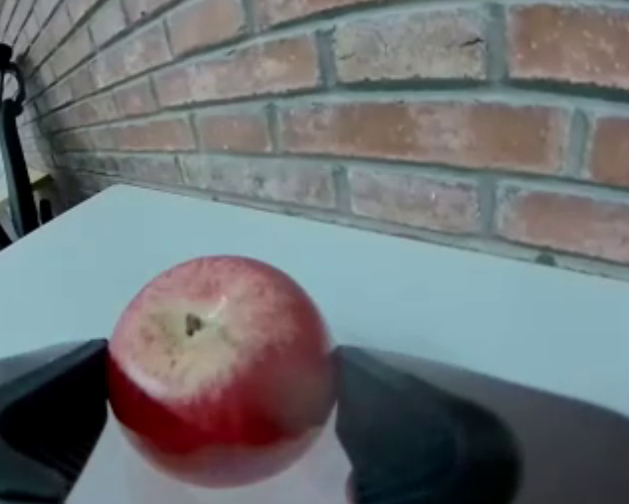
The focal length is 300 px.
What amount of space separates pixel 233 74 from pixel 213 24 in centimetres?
5.3

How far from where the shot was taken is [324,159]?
0.271 m

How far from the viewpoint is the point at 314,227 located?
317 millimetres

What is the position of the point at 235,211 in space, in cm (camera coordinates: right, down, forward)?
(-9.8, -5.0, 36.3)

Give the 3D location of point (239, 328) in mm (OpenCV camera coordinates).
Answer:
(-19, 21, 77)

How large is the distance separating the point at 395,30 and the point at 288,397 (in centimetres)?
22.2

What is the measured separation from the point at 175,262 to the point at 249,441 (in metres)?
0.259

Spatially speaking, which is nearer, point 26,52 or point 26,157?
point 26,52

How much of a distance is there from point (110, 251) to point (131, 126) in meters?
0.210

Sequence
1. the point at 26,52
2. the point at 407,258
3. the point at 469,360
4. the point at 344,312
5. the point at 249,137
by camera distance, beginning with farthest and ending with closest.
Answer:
the point at 26,52 > the point at 249,137 > the point at 407,258 > the point at 344,312 > the point at 469,360

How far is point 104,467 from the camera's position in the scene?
133 millimetres

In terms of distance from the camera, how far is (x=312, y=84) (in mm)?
229

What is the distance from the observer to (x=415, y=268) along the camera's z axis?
0.255m

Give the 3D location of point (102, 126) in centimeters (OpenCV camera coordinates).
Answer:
(-38.0, -22.7, 42.1)

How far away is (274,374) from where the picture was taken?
7.5cm

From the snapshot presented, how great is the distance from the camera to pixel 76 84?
38.3cm

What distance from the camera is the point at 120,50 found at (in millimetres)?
291

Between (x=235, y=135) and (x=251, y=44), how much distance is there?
0.335ft

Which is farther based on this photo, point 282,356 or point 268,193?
point 268,193

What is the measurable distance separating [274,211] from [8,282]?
0.378 m

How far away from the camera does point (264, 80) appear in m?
0.244

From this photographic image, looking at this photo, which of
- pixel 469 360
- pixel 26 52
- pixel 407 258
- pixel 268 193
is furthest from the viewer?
pixel 26 52
